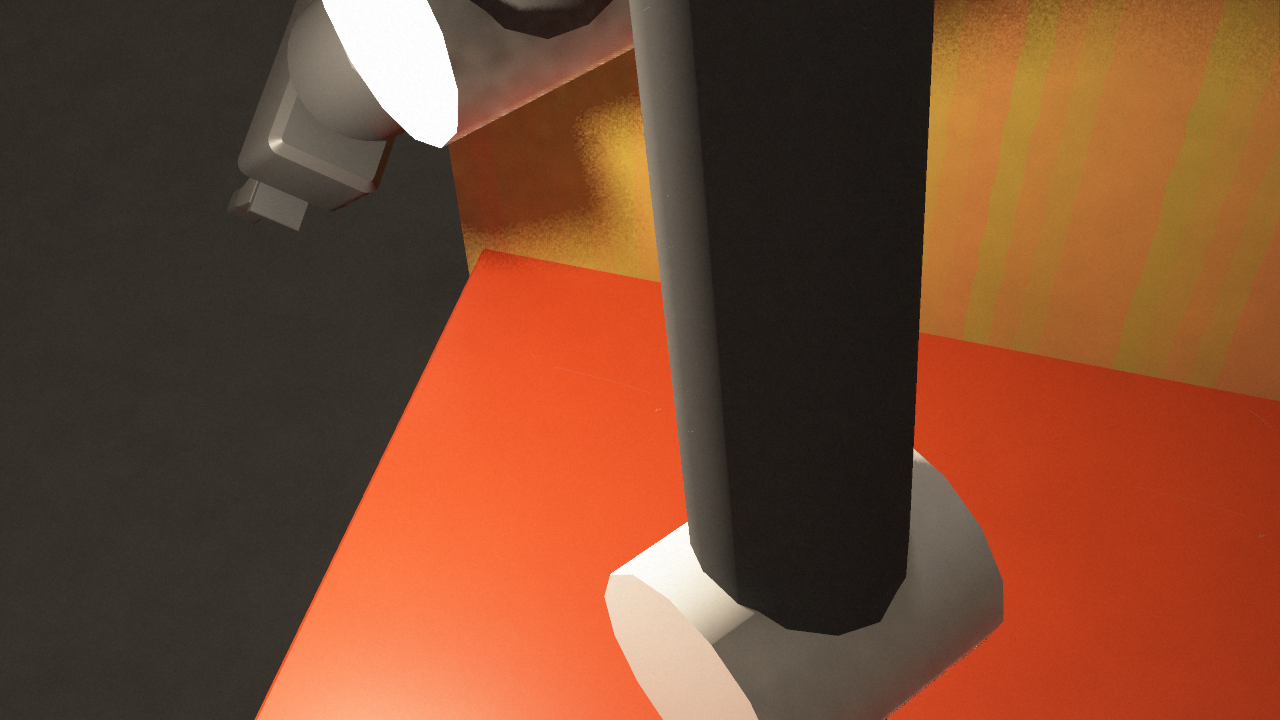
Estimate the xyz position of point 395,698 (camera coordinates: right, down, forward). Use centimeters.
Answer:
(-10.6, 14.7, 68.0)

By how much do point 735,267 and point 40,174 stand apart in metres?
1.74

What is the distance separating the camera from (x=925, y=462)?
482mm

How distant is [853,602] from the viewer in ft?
1.47

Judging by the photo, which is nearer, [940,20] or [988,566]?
[988,566]

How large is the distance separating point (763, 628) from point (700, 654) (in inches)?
0.82

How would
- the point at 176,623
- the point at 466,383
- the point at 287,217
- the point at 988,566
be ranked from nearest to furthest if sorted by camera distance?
the point at 988,566
the point at 287,217
the point at 466,383
the point at 176,623

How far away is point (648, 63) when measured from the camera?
33.5 cm

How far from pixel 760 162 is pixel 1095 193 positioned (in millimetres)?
417

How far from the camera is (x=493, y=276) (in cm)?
84.0

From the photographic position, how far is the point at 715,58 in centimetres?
31.7

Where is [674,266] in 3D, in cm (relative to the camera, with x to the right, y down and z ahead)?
(0.8, -2.2, 37.3)

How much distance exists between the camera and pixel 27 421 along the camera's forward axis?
5.450 ft

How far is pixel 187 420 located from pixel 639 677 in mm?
1237

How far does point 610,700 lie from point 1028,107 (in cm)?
31.5

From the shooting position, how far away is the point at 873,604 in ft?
1.49

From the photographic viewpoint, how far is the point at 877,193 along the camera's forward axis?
0.34 meters

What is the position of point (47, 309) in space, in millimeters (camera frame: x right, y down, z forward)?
(-668, -57, 1765)

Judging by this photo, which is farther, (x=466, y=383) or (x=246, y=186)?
(x=466, y=383)

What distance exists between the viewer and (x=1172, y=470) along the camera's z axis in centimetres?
74.6

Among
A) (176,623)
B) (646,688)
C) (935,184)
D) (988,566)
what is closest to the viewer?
(988,566)

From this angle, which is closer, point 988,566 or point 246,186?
point 988,566

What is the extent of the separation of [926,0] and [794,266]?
0.07m
